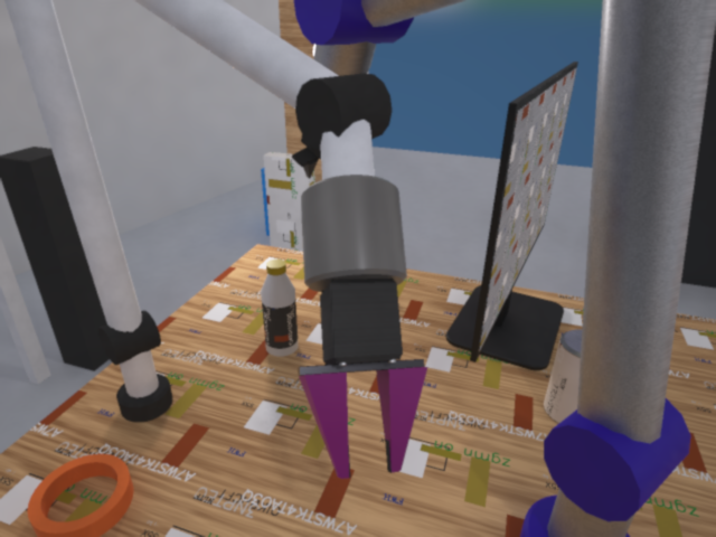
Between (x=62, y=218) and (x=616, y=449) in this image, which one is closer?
(x=616, y=449)

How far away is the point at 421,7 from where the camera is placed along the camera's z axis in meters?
0.413

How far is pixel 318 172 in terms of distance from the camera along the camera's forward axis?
8.012ft

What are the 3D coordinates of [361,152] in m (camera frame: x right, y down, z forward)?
(0.003, -0.086, 0.362)

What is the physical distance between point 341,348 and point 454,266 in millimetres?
2646

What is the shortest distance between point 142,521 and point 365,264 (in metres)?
0.426

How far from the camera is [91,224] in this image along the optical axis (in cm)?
55.0

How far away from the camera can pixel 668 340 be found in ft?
1.176

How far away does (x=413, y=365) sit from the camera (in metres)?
0.345

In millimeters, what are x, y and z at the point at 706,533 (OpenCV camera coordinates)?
(380, 288, 530)

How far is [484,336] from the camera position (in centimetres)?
64.0

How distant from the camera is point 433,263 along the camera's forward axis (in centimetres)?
293.4

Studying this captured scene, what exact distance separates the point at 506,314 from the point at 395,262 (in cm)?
60.3

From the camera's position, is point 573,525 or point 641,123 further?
point 573,525

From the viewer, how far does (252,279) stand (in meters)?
1.013

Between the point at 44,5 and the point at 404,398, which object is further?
the point at 44,5

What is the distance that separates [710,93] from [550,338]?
2235 millimetres
